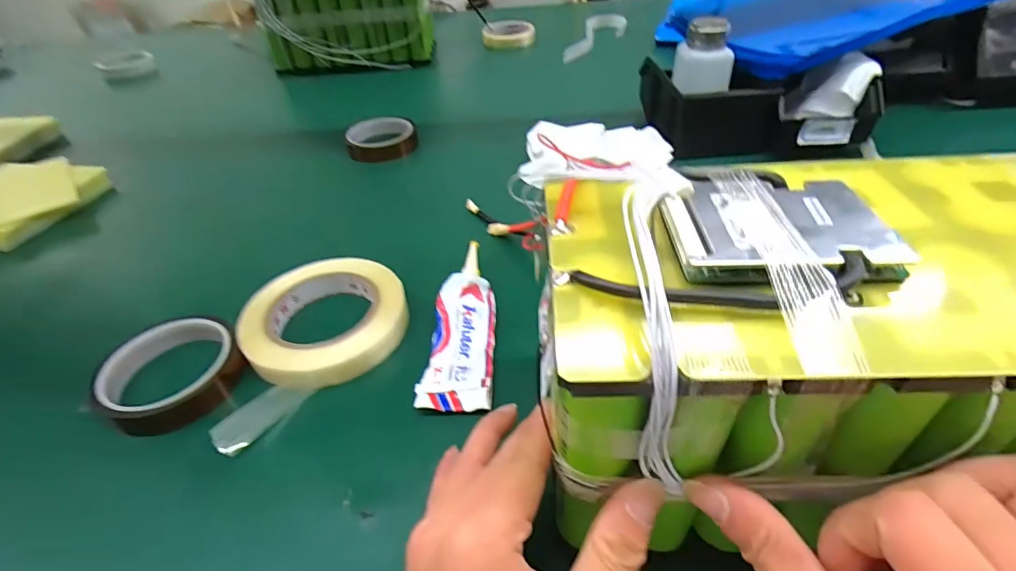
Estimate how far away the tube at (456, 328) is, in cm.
37.0
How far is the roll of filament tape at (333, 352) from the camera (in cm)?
37.2
